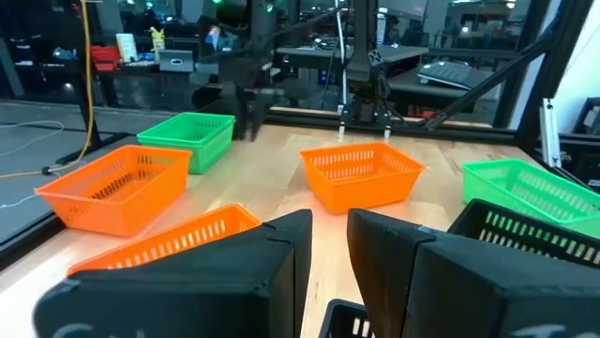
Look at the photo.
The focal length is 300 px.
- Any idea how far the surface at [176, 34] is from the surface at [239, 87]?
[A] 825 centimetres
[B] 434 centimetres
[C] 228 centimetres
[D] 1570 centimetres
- C
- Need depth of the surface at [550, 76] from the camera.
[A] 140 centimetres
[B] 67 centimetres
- B
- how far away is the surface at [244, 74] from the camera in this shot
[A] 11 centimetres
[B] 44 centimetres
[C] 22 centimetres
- B
